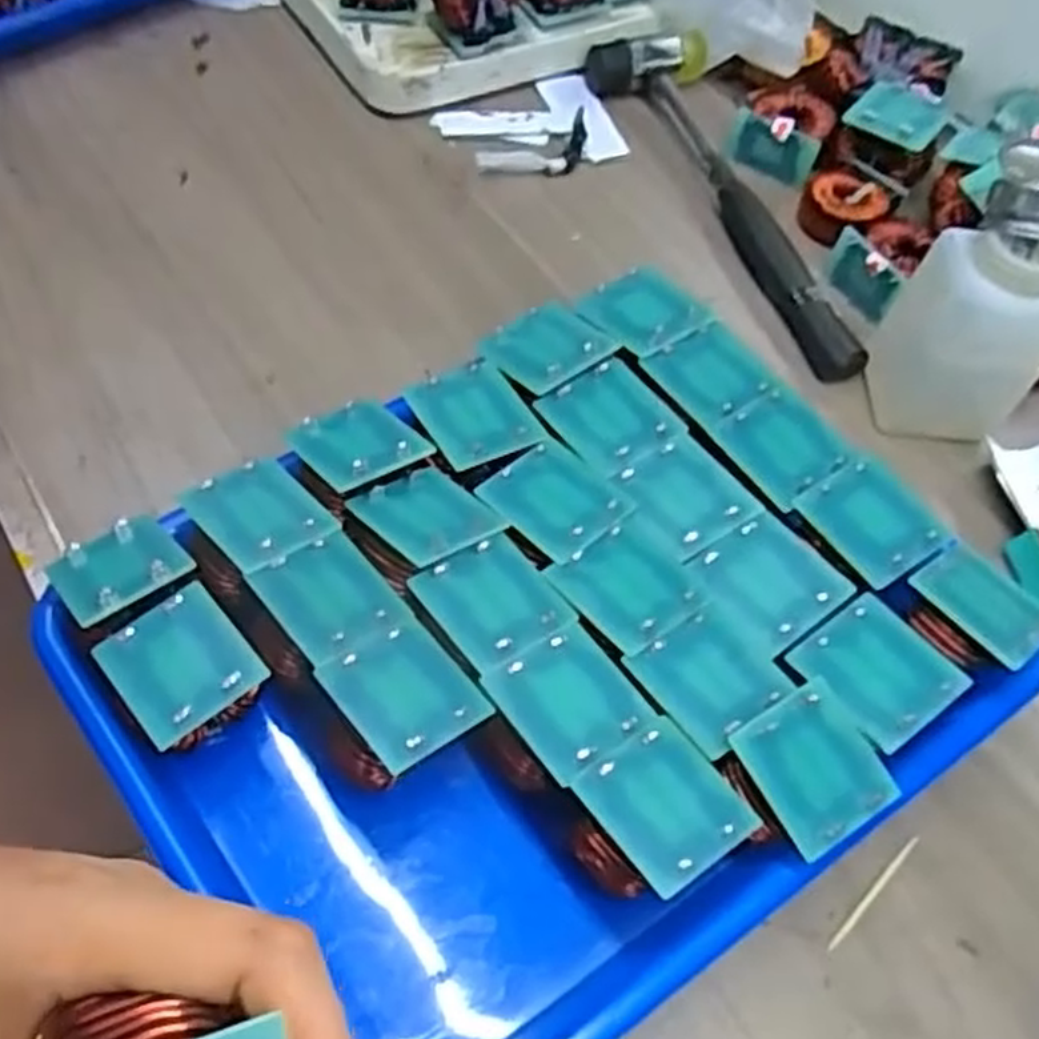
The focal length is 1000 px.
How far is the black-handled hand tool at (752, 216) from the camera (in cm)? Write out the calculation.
Opposite edges: (650, 80), (851, 381)
Actual size across the line of sight ≈ 20.1 cm
Apparent size = sqrt((851 - 650)^2 + (381 - 80)^2) = 362 px
Depth = focal length * actual size / apparent size = 1000 * 20.1 / 362 = 55.5 cm
